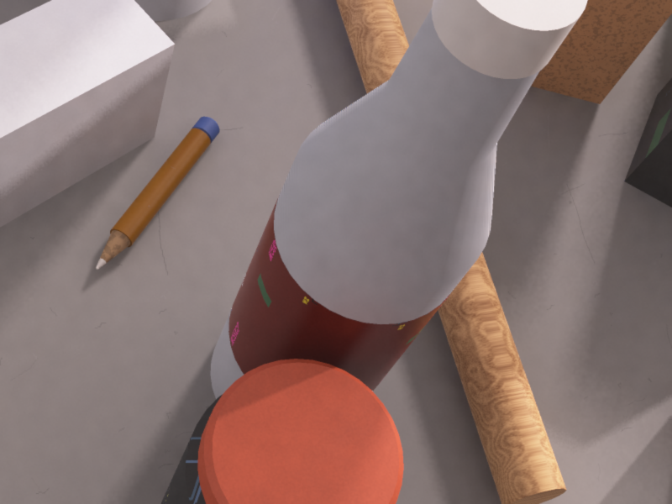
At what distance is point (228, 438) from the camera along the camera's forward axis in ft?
1.02

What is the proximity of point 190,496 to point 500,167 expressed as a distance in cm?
25.0

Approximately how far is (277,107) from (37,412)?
17.4 cm

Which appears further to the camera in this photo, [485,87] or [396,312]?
[396,312]

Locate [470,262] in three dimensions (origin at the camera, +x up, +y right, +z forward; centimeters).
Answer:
(-0.3, 3.8, 31.3)

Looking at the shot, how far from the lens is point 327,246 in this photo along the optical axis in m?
0.30

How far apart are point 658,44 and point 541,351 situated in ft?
0.66

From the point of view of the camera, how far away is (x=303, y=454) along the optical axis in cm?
31.4

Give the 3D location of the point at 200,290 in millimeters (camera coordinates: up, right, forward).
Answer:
(-15, -54, 443)

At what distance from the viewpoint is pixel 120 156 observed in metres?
0.46

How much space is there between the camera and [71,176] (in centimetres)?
44.4

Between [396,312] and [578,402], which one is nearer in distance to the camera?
[396,312]

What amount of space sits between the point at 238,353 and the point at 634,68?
0.29m

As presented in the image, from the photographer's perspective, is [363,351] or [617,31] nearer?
[363,351]

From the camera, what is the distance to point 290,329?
1.127 ft

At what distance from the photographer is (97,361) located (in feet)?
1.37

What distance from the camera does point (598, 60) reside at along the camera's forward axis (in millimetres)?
519
